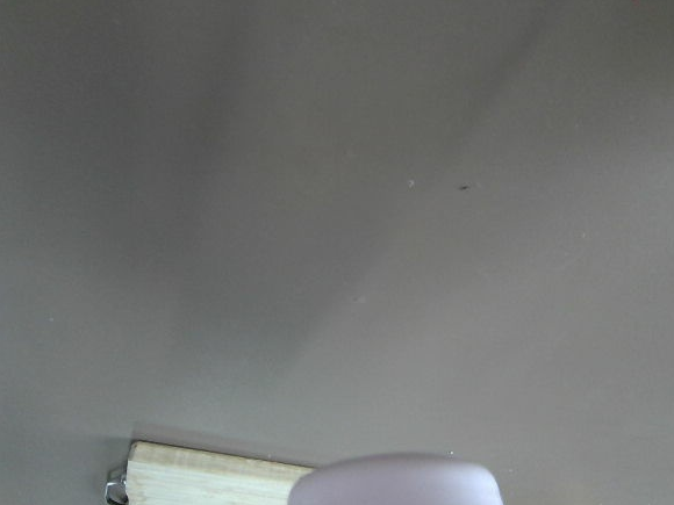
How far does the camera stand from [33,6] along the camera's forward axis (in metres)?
0.189

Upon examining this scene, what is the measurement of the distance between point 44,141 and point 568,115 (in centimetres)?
21.7

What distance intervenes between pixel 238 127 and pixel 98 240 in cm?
10.8

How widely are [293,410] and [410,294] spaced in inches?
6.29

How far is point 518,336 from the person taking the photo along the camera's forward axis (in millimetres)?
320

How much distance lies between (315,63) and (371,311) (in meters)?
0.154

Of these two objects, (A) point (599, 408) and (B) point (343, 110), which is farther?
(A) point (599, 408)

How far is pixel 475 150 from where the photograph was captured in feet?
0.734

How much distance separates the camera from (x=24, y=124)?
0.226m

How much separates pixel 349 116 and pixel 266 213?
0.067m

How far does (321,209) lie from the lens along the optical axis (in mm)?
253

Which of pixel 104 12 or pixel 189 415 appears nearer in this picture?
pixel 104 12

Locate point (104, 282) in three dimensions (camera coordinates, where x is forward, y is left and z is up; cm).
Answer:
(30.1, 12.9, -1.7)

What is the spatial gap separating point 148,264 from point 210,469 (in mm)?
247

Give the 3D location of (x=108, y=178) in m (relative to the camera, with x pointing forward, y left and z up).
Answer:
(0.245, 0.103, 0.034)

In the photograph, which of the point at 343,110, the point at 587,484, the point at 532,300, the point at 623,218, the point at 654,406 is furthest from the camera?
the point at 587,484

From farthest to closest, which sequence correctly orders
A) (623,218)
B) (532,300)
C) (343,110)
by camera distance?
(532,300) → (623,218) → (343,110)

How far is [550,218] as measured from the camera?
0.249 m

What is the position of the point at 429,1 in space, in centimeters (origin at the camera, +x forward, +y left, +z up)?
(18.0, -3.1, 8.5)

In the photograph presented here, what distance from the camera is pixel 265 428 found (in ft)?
1.402

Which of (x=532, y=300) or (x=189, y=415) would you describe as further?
(x=189, y=415)

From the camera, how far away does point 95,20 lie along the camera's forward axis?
191 millimetres

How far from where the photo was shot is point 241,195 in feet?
0.817
